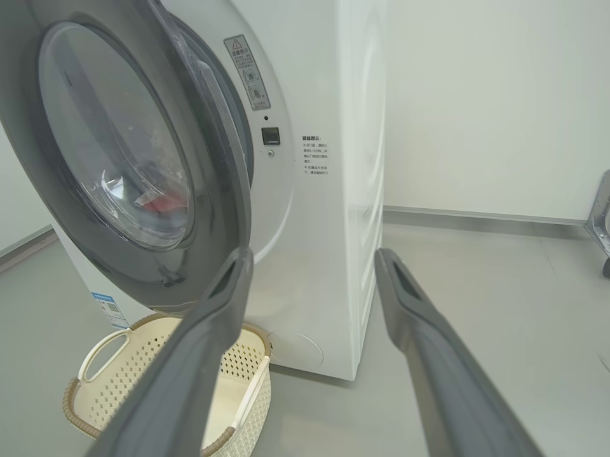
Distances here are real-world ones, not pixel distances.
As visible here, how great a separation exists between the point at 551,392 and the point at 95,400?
2.578 ft

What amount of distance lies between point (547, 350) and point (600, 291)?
276mm

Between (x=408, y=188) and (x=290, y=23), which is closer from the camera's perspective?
(x=290, y=23)

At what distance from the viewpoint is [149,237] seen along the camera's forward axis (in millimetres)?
534

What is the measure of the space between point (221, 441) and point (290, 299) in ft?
0.72

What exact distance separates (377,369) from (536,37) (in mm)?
861

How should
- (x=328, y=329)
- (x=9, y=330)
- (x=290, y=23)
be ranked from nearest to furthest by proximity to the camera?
(x=290, y=23) → (x=328, y=329) → (x=9, y=330)

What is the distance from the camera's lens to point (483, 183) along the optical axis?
927 millimetres

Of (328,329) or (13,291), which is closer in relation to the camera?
(328,329)

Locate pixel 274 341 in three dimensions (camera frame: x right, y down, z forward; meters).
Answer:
(-0.058, 0.212, 0.568)

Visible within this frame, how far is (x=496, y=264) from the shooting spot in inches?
33.79

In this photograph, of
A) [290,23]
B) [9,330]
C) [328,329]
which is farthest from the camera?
[9,330]

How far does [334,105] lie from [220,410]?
54.3 cm

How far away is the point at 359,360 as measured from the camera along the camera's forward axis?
62.2 cm

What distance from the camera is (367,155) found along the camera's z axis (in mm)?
524

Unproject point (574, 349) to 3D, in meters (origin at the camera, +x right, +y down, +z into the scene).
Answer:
(0.539, 0.241, 0.589)

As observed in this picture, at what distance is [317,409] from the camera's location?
1.770 ft

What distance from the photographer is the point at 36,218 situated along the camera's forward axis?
108.6 cm

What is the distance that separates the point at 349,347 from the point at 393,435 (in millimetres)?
158

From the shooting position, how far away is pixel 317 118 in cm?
36.6

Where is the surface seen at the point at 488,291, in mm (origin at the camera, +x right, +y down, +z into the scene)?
(460, 157, 769)

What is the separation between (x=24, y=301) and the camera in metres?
0.95

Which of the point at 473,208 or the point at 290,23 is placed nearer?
the point at 290,23
